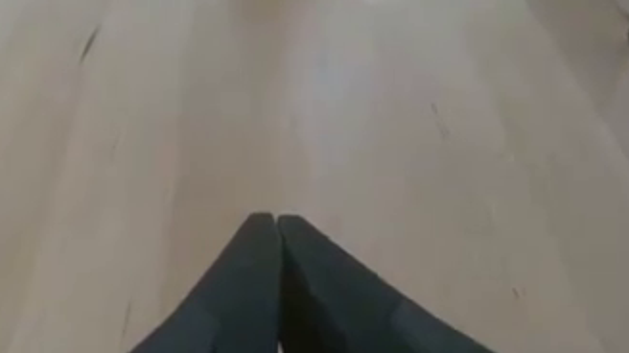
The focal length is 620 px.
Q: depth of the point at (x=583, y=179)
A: ~0.265 meters
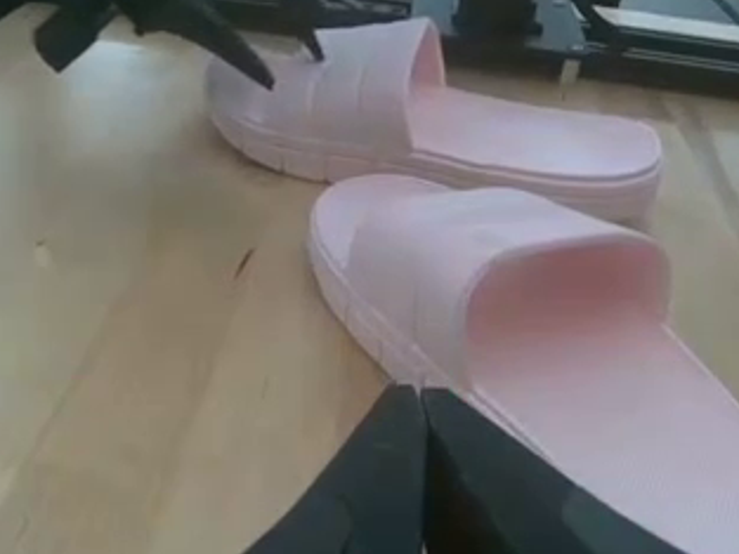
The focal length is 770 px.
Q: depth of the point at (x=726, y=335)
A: ~0.331 meters
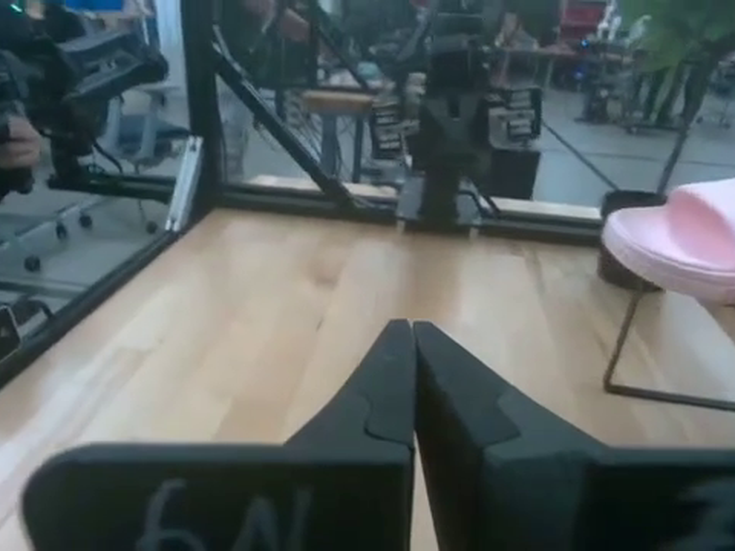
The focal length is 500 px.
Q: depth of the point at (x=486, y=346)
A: ~0.487 meters
